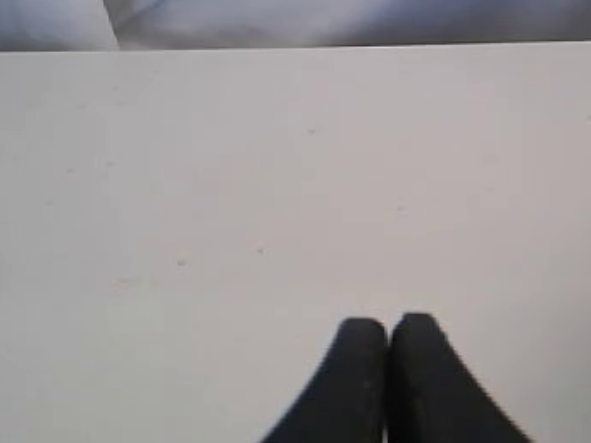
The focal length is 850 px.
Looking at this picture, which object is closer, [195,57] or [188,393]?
[188,393]

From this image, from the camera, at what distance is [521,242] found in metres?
0.447

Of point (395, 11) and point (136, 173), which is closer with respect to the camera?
point (136, 173)

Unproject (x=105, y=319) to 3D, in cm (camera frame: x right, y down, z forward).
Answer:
(-9.3, 4.8, 43.5)

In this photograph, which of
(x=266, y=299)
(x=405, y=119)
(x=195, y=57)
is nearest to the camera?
(x=266, y=299)

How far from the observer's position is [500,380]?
36.6 centimetres

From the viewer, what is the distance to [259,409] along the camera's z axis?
0.372 m

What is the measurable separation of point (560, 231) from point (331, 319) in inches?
5.43

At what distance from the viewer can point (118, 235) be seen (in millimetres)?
498

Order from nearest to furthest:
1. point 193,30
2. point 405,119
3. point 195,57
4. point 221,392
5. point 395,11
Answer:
point 221,392 → point 405,119 → point 195,57 → point 395,11 → point 193,30

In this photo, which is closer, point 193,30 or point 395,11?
point 395,11

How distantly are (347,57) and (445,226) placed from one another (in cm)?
25.7

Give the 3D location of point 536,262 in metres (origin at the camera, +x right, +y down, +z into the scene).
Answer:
(0.125, 0.022, 0.430)

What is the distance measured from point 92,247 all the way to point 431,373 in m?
0.414

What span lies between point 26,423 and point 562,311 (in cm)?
24.5

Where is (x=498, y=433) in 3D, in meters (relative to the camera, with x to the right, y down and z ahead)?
(0.020, 0.021, 0.083)

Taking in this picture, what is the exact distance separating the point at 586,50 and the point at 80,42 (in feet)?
1.557

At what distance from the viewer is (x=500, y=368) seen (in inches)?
14.68

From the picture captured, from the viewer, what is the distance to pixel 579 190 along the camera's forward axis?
0.482 meters

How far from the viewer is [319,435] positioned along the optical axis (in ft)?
0.274

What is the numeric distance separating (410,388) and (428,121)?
49.6cm

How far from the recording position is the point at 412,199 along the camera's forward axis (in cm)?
49.5

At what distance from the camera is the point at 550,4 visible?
80.1cm
